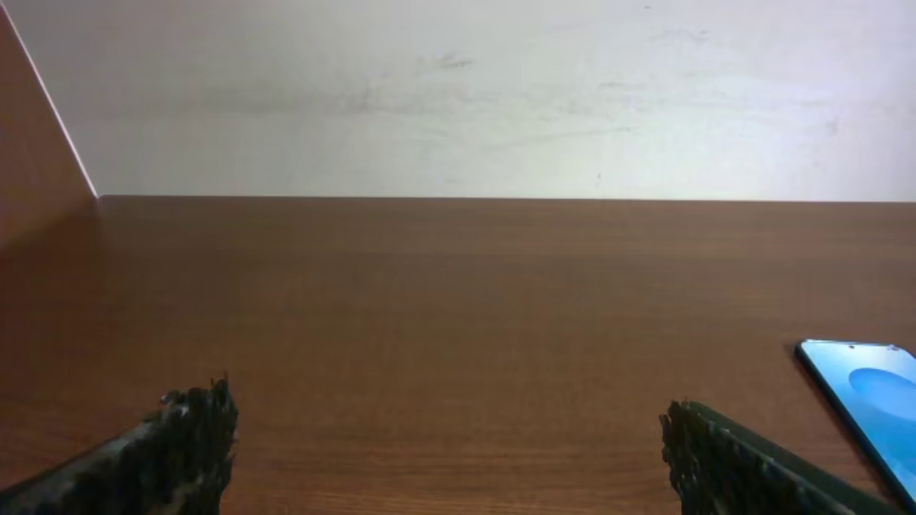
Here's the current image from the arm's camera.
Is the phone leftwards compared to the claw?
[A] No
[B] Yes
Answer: [A] No
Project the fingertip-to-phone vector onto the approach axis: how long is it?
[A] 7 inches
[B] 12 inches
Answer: [A] 7 inches
